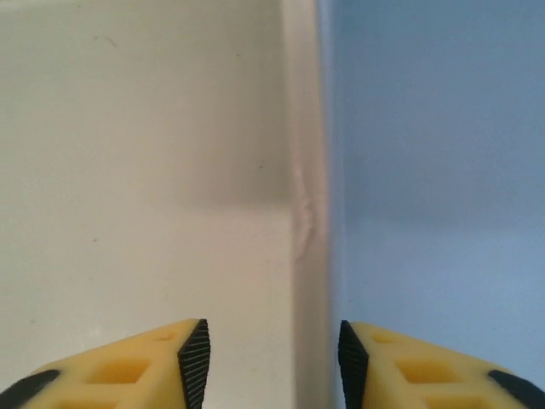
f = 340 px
Input: So how far away from us is the point at (x=288, y=287) in this picture (centimeters)? Roughly is fine.
Output: Maybe 14 centimetres.
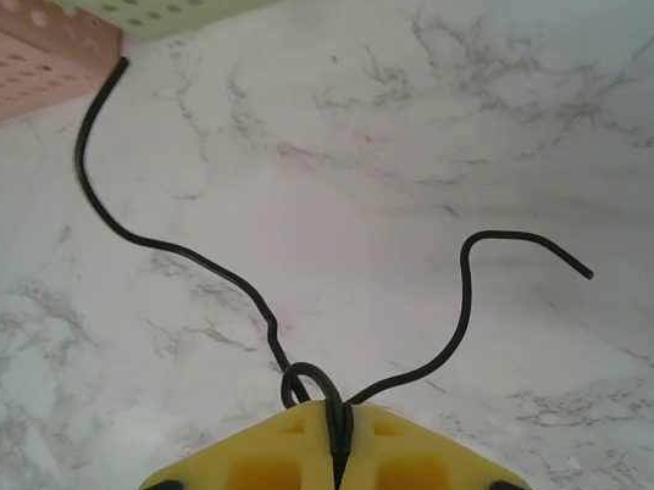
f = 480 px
Input: So how far away from us is the point at (x=236, y=384) in this picture (centimeters)? Roughly is fine.
Output: Maybe 23 centimetres.
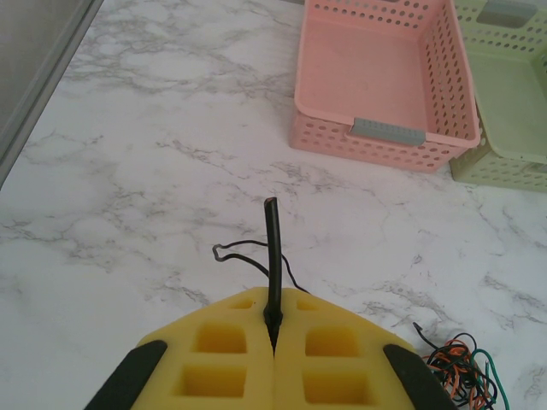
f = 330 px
Input: So how far away from us is the point at (x=62, y=189) in this picture (centimeters)? Roughly is fine.
Output: Maybe 36 centimetres.
